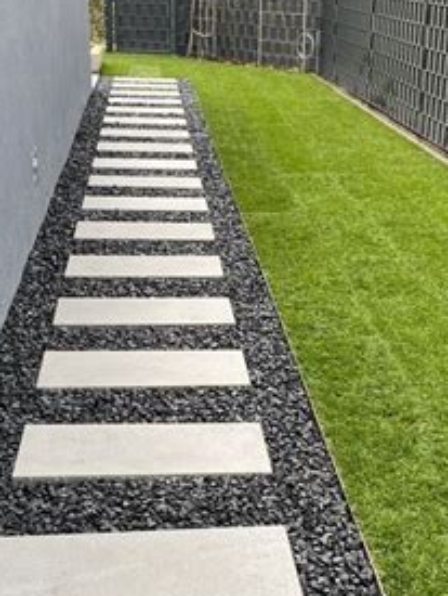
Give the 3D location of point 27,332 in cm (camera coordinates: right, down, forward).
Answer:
(-79, 14, 446)

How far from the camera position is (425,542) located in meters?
2.82

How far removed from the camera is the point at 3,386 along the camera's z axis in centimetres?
387

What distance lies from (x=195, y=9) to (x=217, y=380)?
14.0 meters

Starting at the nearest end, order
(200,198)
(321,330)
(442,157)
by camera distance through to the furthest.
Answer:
(321,330), (200,198), (442,157)

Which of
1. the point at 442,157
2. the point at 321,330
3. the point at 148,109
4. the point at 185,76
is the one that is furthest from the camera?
the point at 185,76

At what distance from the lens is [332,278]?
5384 millimetres

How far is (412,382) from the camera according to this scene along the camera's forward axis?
400 centimetres

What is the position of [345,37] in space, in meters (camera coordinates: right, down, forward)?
(1.47, -3.10, 13.31)

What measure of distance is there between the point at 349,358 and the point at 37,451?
1434mm

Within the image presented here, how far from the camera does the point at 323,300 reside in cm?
502

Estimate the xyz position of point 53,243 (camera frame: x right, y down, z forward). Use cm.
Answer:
(-89, -27, 582)

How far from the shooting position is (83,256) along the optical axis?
556cm

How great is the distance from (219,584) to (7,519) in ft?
2.19

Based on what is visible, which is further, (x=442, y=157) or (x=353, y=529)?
(x=442, y=157)

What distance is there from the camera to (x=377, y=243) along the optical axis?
19.9ft

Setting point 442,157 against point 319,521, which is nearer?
point 319,521

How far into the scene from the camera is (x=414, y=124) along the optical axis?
32.8 ft

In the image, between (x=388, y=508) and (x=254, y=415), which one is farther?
(x=254, y=415)

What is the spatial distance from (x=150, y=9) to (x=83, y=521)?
15.3 metres

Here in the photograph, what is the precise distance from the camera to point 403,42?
1041cm

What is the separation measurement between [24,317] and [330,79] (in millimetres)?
10322

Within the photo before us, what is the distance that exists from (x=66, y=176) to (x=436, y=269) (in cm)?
301
